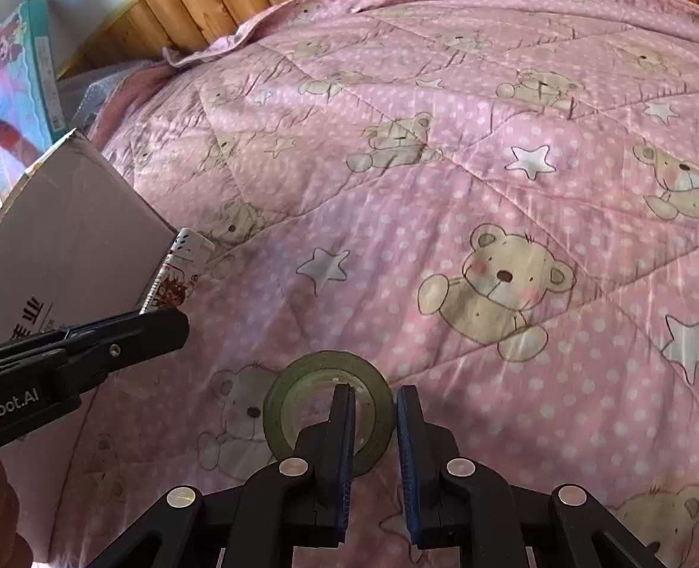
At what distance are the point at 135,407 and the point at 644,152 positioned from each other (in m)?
0.340

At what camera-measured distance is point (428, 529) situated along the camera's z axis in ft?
0.203

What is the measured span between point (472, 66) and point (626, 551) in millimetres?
320

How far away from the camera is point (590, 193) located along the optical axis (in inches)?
6.05

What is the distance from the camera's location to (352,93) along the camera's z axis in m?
0.277

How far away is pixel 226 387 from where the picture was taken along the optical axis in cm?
17.4

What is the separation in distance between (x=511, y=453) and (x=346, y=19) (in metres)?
0.499

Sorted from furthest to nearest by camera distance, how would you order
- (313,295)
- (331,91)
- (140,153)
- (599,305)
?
(140,153)
(331,91)
(313,295)
(599,305)

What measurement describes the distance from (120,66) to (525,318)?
892 millimetres

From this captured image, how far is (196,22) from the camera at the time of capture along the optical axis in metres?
0.521

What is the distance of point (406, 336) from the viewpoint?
153 millimetres

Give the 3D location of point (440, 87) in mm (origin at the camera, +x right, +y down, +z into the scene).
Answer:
(68, -154, 250)

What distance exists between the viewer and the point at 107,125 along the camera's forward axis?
55.3cm

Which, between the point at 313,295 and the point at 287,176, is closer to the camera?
the point at 313,295

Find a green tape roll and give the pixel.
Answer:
[320,399]

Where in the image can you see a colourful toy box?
[19, 80]

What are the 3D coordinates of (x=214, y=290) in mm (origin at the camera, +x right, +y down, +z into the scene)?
(-83, 3, 214)

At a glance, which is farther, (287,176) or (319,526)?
(287,176)

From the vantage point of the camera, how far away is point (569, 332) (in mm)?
126
